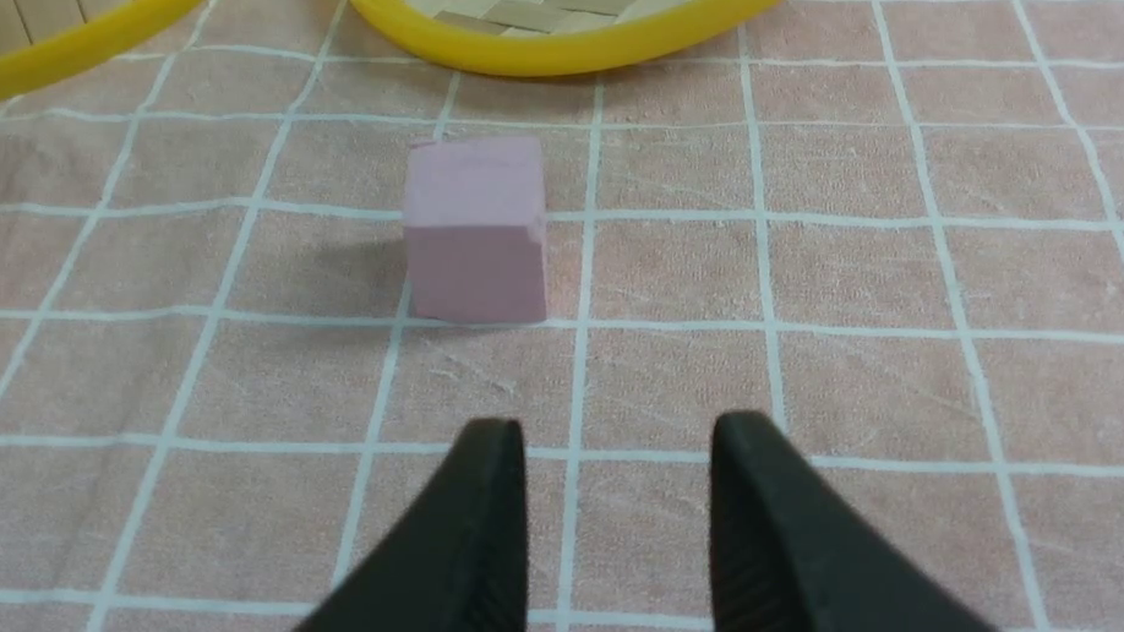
Along its longest axis, the small pink cube measures 1.9 in.
The small pink cube measures 1.3 in across.
The estimated depth of the small pink cube from the camera is 11.0 in.
